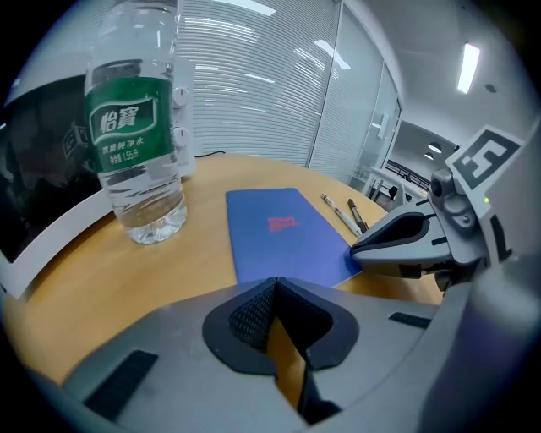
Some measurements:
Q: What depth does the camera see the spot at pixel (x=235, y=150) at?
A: 68.7cm
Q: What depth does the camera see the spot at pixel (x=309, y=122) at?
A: 85.1cm
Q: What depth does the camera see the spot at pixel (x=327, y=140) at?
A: 107.8cm
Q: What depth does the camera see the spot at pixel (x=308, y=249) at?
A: 15.1cm
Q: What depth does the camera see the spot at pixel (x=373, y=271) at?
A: 11.4cm
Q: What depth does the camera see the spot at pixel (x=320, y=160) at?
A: 119.2cm
